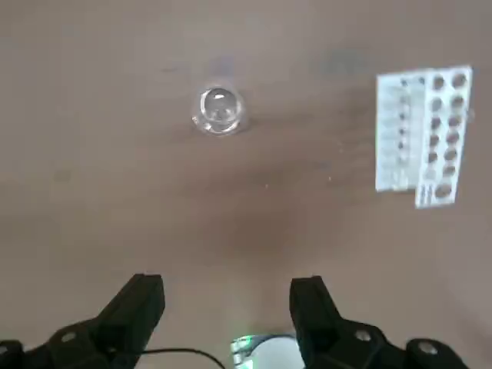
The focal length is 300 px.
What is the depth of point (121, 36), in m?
0.49
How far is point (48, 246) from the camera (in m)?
0.62
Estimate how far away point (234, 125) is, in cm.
54.2
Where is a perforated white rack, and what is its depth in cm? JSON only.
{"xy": [424, 103], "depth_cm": 45.5}
